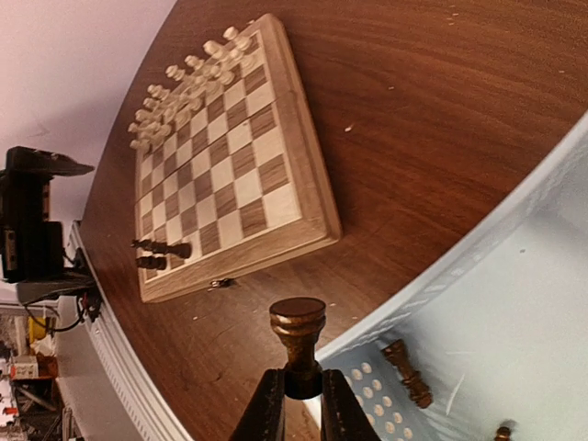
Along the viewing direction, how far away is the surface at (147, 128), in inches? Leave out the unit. 16.5
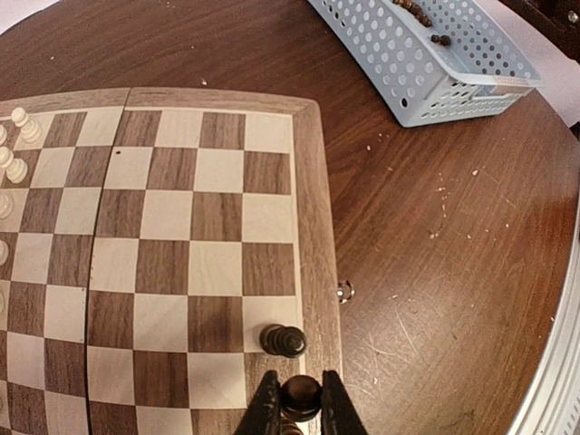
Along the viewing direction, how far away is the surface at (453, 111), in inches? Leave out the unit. 10.3
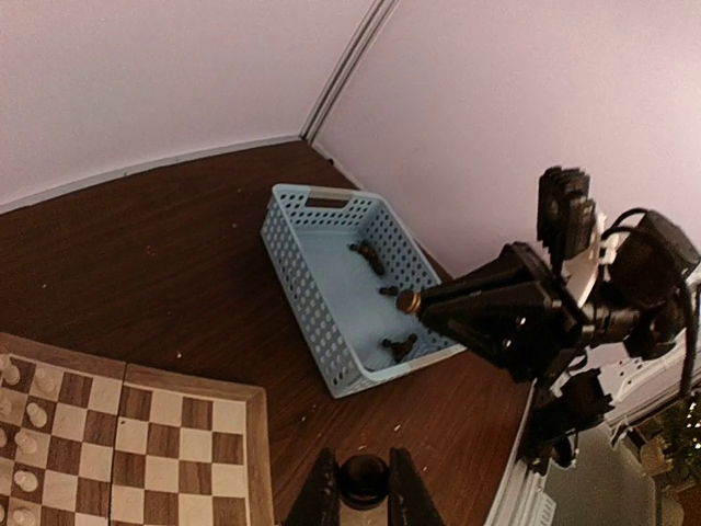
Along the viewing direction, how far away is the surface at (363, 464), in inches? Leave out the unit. 3.3
